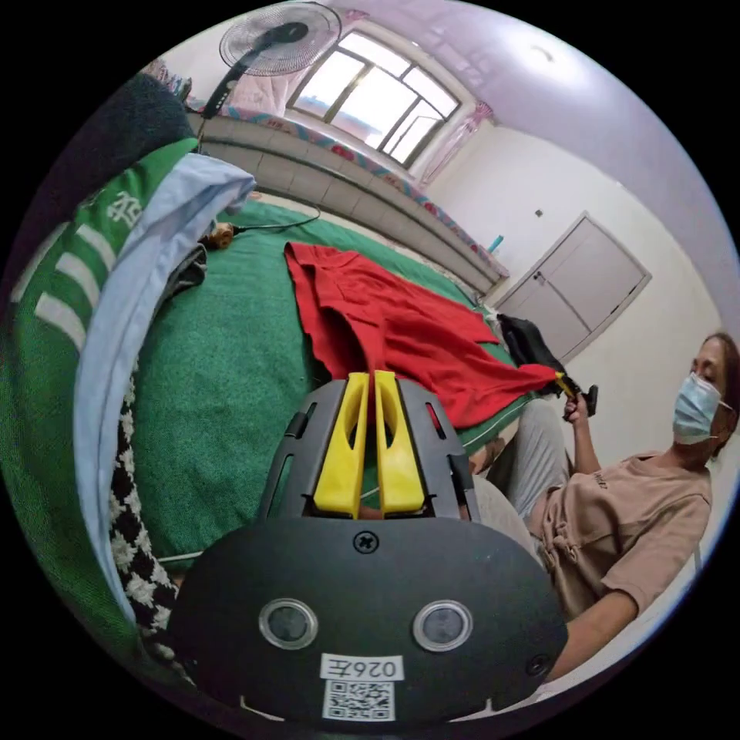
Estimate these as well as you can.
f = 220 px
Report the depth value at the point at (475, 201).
2.48 m.

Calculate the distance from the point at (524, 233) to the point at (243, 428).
3.47 m.

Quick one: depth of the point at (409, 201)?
1.26 m.

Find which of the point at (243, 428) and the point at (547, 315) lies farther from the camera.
The point at (547, 315).

